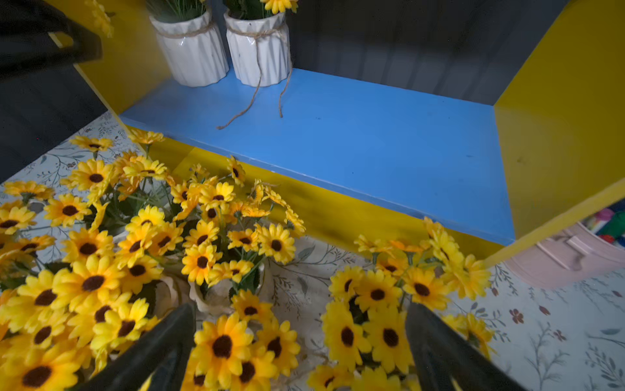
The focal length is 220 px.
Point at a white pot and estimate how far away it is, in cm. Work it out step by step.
Location: (194, 53)
Edge pixels: (164, 56), (220, 35)
Size in the image = √((220 − 164)² + (56 − 35)²) = 60 px
Actual size ≈ 8.7 cm
Depth = focal length × actual size / size in the image = 220 × 8.7 / 60 = 31.9 cm
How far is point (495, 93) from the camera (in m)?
0.45
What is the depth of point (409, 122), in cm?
30.4
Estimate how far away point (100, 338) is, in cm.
14.8
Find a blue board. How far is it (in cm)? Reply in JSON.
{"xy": [398, 148], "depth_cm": 27.6}
